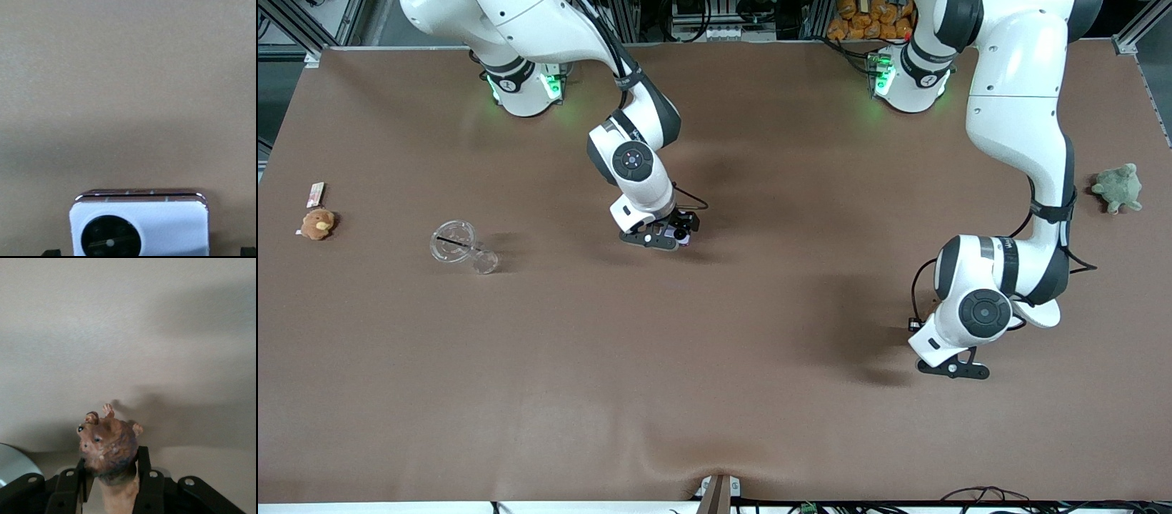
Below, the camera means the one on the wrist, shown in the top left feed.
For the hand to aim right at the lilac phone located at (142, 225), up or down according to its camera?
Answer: Up from the camera's view.
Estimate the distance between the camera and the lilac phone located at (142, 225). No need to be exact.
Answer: 15 cm from the camera.
